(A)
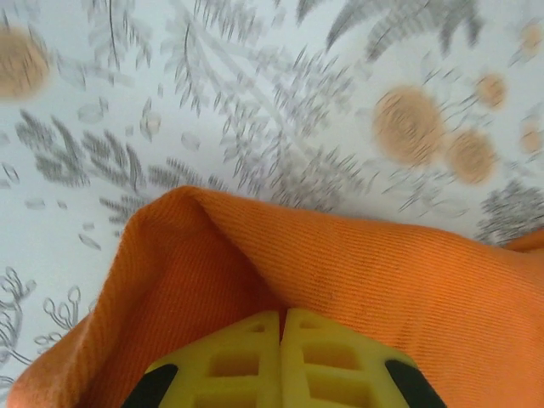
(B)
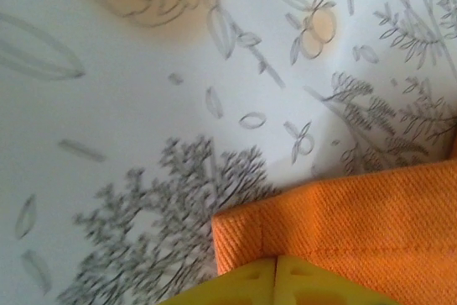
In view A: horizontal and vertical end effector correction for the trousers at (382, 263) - Right by 0.035 metres, then up by 0.003 metres.
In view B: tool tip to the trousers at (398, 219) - 0.041 metres.
